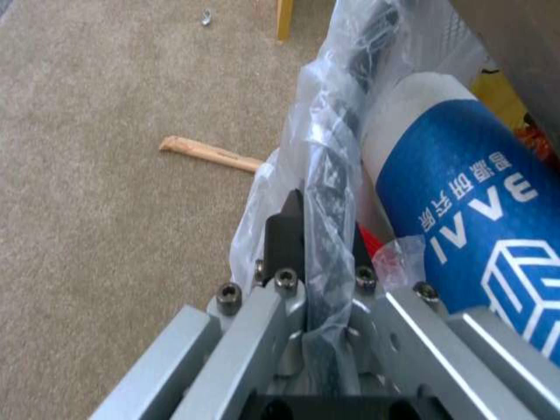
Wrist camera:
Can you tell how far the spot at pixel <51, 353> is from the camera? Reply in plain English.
34.2 cm, roughly.
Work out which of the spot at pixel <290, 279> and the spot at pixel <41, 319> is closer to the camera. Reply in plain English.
The spot at pixel <290, 279> sits closer.
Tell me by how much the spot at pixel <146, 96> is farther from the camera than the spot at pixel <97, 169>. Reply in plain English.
7.7 cm, approximately.
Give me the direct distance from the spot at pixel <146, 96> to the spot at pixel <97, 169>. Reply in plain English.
Close to 14.2 cm.
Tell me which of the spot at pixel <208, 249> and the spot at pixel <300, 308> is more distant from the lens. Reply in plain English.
It's the spot at pixel <208, 249>.
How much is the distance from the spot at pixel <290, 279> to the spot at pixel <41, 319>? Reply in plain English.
Best guess: 40.8 cm.
